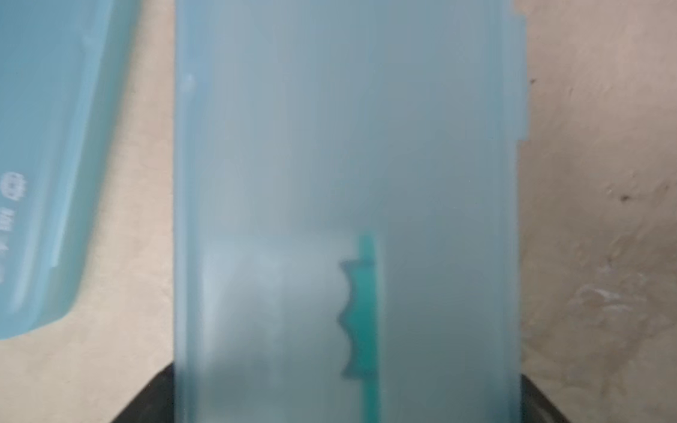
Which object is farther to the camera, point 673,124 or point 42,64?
point 42,64

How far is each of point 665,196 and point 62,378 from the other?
0.222m

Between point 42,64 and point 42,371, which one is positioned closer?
point 42,64

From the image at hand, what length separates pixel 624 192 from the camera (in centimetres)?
12.0

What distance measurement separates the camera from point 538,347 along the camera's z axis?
12.7 centimetres

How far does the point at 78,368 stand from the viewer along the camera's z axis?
0.167 m

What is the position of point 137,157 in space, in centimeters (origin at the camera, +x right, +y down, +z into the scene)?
(-7.8, -2.0, 15.6)

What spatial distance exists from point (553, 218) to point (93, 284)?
0.555 feet

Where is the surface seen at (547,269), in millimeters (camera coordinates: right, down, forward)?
(64, 16, 126)

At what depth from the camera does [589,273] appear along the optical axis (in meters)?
0.123

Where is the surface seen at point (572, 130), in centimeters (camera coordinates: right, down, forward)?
(7.2, -2.4, 12.2)

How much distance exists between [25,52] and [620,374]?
22.3cm

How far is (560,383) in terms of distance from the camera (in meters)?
0.127

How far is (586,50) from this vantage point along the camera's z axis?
120 mm

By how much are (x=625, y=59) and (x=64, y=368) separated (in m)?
0.226

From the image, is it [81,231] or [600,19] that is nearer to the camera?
[600,19]

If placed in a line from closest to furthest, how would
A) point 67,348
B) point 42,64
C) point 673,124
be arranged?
1. point 673,124
2. point 42,64
3. point 67,348

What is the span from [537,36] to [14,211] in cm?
18.8

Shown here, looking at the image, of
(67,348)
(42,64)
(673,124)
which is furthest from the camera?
(67,348)

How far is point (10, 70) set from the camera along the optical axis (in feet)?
0.482

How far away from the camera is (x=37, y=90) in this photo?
0.474ft

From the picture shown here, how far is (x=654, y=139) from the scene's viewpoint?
0.117 m

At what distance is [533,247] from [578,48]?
0.194 ft
